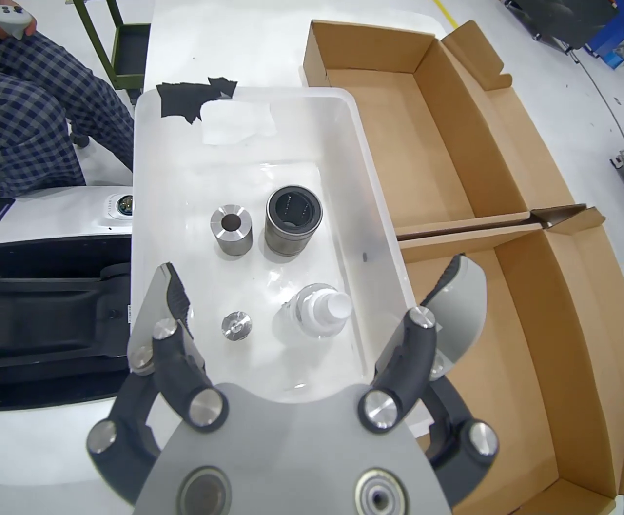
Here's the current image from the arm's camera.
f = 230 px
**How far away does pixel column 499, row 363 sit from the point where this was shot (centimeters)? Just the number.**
26.7

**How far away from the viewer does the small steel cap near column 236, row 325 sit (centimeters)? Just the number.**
20.1

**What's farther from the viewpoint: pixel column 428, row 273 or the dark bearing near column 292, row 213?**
pixel column 428, row 273

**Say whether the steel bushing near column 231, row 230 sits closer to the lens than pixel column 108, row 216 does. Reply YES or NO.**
YES

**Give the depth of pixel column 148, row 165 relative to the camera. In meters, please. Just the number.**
0.180

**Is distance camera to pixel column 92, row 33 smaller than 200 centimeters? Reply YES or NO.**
YES

